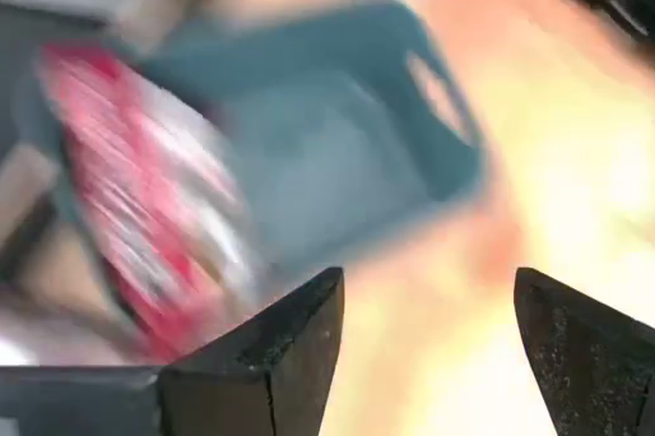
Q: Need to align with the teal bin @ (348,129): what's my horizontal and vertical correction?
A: 1.6 inches left, 0.3 inches up
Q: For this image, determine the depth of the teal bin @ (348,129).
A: 11.9 inches
